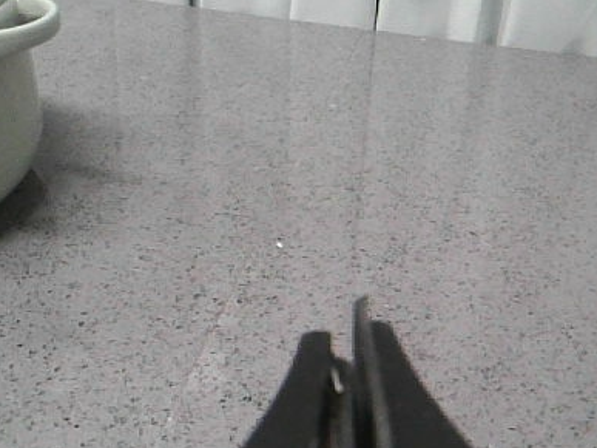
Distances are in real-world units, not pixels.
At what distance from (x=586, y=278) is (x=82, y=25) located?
1.749 ft

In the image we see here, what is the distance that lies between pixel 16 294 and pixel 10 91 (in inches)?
4.16

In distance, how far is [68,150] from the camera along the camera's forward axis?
522mm

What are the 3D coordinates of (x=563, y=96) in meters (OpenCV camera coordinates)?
(0.232, -0.111, 0.650)

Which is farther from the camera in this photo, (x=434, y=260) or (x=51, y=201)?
(x=51, y=201)

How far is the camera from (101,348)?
36.2 cm

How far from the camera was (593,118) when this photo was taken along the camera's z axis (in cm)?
61.4

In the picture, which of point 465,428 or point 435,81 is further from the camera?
point 435,81

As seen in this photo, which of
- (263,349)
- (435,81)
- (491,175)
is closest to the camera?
(263,349)

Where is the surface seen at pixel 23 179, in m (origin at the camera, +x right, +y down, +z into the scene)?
(-0.172, -0.028, 0.488)

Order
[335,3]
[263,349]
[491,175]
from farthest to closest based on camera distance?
[335,3] > [491,175] > [263,349]

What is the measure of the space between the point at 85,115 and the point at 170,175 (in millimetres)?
114

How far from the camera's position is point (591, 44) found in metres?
0.735

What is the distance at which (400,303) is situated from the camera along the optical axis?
399 mm

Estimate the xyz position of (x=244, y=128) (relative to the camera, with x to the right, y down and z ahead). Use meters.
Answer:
(-0.040, -0.071, 0.565)

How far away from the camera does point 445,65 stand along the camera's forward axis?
0.696 metres

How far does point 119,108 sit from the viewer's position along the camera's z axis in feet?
1.915

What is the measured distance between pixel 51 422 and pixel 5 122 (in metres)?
0.168

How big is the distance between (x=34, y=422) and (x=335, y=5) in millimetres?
564

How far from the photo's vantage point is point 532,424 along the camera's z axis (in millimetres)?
332

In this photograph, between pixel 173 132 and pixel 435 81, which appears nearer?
pixel 173 132

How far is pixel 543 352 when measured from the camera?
37.1 cm
